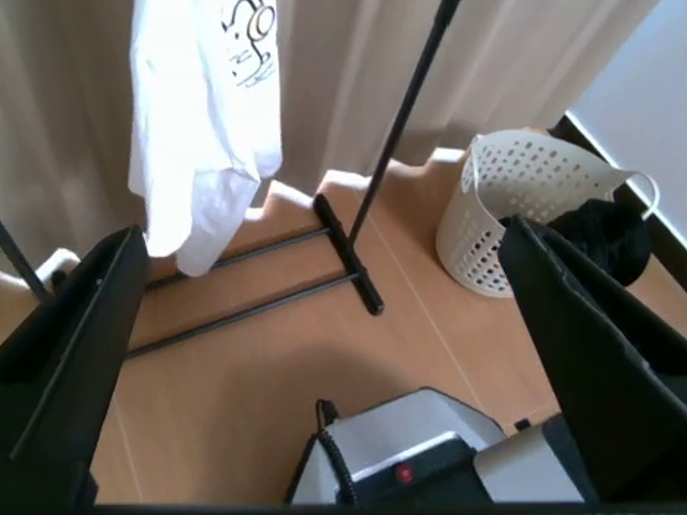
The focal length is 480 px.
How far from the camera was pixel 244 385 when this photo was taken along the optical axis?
1165mm

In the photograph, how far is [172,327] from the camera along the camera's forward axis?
119.5 cm

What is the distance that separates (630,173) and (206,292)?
1.114 m

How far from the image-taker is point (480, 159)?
138.1cm

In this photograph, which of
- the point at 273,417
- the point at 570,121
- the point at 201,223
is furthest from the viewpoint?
the point at 570,121

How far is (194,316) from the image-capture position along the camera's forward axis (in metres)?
1.224

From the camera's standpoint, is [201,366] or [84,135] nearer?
[84,135]

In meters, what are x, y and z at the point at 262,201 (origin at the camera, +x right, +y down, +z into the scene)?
(-0.241, -0.163, 1.379)

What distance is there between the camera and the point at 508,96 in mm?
1561

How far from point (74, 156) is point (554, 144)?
1.192 meters

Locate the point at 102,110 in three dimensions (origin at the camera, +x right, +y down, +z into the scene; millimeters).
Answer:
(-456, -278, 856)

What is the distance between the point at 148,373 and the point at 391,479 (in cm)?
61.9

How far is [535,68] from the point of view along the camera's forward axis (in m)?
1.473

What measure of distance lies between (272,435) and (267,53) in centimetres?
83.9

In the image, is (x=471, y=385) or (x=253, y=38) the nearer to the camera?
(x=253, y=38)

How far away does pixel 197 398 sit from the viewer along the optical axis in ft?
3.691

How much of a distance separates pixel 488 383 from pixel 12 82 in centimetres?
123.7

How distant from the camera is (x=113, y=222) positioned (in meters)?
1.151

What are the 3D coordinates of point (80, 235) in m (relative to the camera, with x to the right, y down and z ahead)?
(-0.616, -0.052, 1.056)

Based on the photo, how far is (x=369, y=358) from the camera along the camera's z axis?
127.1 cm

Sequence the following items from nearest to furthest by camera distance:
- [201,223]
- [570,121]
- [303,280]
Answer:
[201,223] < [303,280] < [570,121]

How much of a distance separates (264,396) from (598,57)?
4.616 ft
